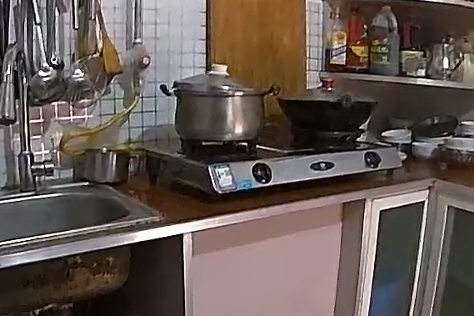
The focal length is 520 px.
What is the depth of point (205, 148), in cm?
135.6
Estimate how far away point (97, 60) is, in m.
1.376
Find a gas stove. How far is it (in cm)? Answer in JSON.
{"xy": [209, 168], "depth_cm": 118.6}
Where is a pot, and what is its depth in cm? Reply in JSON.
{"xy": [218, 107], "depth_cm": 128.5}
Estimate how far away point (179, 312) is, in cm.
117.3
